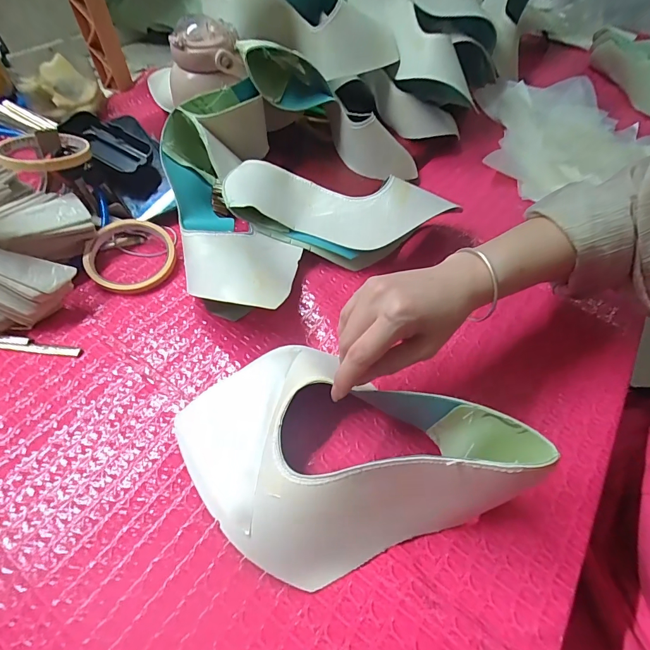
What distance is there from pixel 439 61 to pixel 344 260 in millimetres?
309

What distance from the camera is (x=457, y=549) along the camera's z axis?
0.910ft

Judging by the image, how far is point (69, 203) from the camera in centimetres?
40.1

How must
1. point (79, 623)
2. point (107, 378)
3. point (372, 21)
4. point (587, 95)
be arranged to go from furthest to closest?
point (587, 95) → point (372, 21) → point (107, 378) → point (79, 623)

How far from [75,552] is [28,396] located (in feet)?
0.467

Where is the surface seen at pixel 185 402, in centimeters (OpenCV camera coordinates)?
(-12.0, 6.7, 33.2)

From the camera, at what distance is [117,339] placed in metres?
0.370

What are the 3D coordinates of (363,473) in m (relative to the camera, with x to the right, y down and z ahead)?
(0.026, 0.098, 0.255)

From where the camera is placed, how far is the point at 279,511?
0.842ft

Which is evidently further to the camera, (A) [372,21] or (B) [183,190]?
(A) [372,21]

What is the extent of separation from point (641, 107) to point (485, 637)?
2.774 ft

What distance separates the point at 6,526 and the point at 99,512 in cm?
6.3

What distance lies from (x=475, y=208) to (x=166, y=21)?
2.153 feet

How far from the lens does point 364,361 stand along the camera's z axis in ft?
0.823

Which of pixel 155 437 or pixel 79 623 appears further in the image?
pixel 155 437

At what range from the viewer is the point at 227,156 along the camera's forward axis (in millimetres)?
449

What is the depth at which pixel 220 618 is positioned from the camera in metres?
0.248

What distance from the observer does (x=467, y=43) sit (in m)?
0.509

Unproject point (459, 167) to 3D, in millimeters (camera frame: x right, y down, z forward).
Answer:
(193, -224, 552)

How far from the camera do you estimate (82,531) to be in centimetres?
27.5

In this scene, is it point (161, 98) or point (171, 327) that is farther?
point (161, 98)

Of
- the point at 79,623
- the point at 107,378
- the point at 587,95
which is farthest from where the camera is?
the point at 587,95

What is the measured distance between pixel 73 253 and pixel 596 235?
49.0 centimetres
